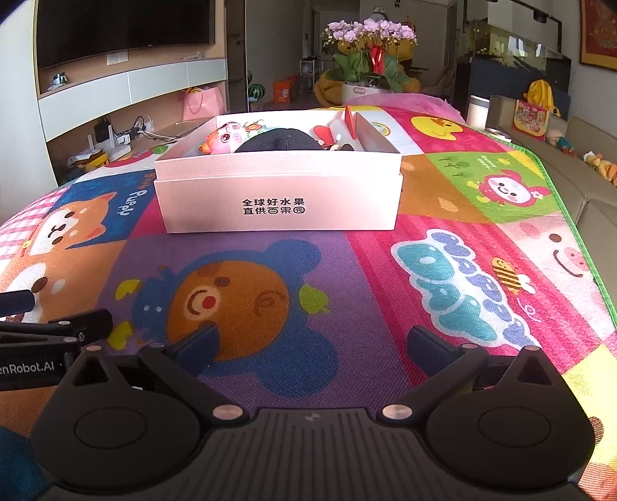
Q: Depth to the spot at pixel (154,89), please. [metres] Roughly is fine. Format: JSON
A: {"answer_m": 1.26}
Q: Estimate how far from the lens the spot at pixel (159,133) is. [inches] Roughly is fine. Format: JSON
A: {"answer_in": 63}
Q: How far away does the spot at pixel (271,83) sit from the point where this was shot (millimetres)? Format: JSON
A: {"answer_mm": 3518}
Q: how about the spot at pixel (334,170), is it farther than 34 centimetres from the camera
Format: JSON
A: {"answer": false}
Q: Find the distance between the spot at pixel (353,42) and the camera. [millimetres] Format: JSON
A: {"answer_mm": 929}
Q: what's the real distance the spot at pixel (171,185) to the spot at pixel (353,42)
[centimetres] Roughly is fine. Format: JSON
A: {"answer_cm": 114}
